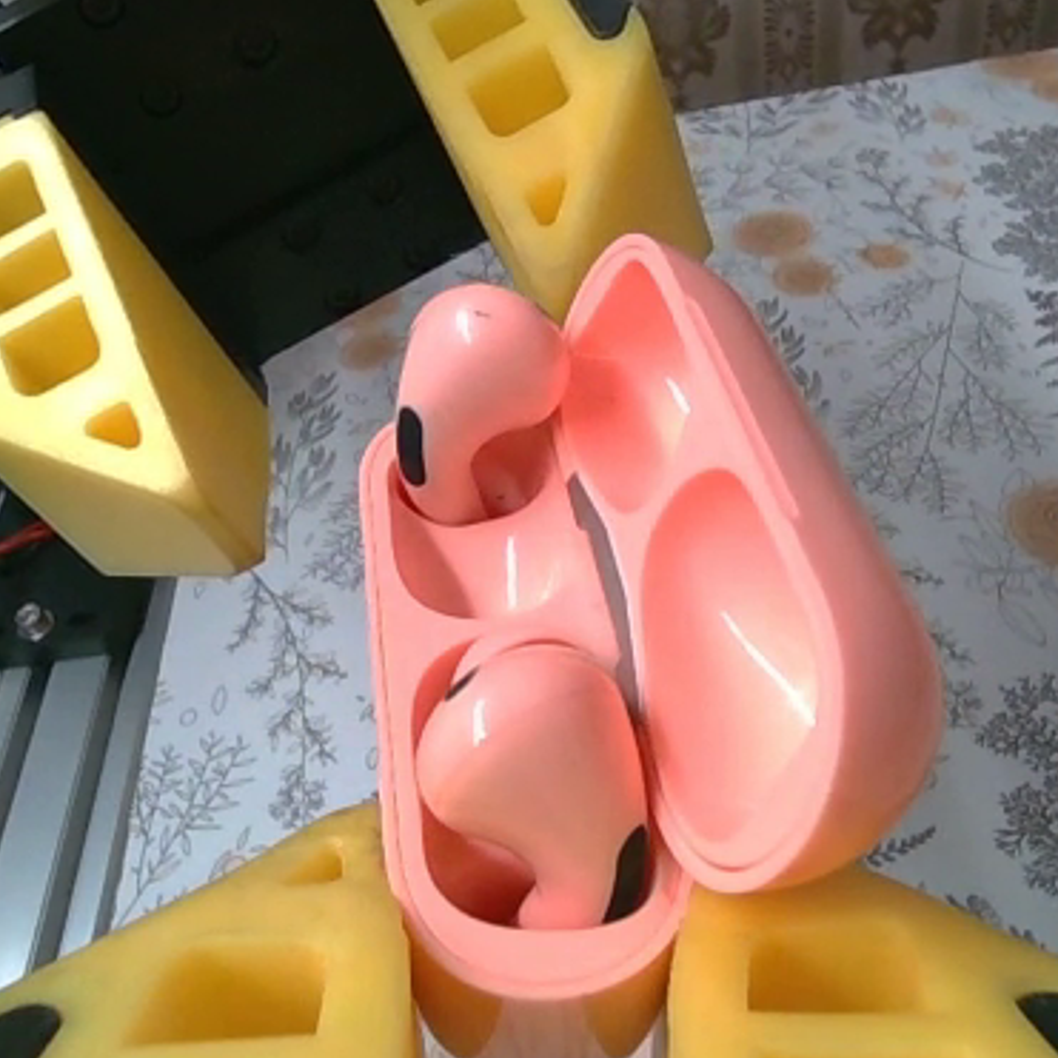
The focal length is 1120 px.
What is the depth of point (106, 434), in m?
0.124
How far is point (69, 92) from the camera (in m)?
0.160
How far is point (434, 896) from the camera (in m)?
0.075
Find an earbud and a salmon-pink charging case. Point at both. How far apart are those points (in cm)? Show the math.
Earbud: at (529, 751), depth ≈ 7.0 cm
Salmon-pink charging case: at (694, 543), depth ≈ 8.2 cm
Offset in the image plane ≈ 1.7 cm
Depth offset = 8.2 − 7.0 = 1.2 cm
Straight-line distance = √(offset in the image plane² + depth offset²) = √(1.7² + 1.2²) = 2.1 cm
